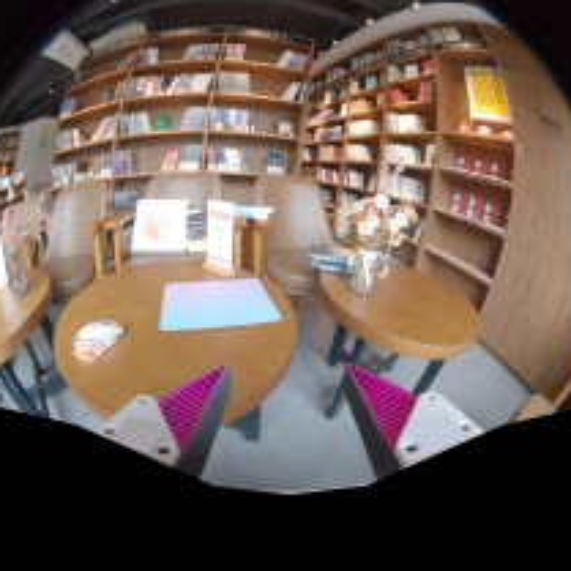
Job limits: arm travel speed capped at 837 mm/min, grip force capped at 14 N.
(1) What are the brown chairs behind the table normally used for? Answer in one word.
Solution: Sitting
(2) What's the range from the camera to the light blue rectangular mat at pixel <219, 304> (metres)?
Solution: 0.54 m
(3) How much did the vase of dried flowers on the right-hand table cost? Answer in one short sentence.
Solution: I can't tell its price from the photo.
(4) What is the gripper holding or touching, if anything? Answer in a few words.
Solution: Nothing, it's empty.
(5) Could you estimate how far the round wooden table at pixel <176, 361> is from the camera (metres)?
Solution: 0.36 m
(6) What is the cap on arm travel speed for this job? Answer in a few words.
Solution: 837 mm/min
